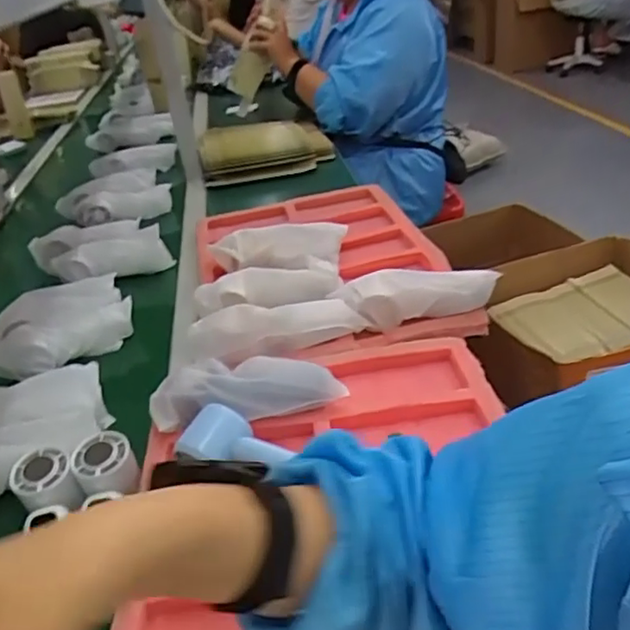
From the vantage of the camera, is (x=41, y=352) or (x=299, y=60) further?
(x=299, y=60)

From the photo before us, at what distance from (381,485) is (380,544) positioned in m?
0.03

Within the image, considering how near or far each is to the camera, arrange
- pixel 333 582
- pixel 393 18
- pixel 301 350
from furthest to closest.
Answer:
pixel 393 18 > pixel 301 350 > pixel 333 582

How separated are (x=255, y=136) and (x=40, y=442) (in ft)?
3.10

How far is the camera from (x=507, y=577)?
28.2cm

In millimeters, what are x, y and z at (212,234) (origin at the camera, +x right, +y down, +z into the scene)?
(-172, -136, 1007)

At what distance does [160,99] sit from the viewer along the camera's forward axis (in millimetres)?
1595

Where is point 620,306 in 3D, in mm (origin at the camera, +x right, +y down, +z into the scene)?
(593, -16, 1188)

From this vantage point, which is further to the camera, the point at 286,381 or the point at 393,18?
the point at 393,18

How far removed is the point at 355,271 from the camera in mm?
833

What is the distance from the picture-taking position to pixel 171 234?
1140mm

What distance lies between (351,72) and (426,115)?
0.839 ft

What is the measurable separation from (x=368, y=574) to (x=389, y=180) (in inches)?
49.92

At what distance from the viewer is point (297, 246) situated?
83.9 cm

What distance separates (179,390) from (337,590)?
0.31 metres

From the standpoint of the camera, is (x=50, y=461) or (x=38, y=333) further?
(x=38, y=333)

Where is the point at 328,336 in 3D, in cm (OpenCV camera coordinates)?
(1.5, 2.4, 69.0)

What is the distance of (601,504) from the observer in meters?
0.22

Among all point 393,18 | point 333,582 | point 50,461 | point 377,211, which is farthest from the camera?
point 393,18

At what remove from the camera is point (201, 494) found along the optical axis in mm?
291

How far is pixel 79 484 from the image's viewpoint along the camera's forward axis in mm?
534

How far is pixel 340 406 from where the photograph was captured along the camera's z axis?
58.0 centimetres

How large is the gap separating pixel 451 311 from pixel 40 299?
545 millimetres
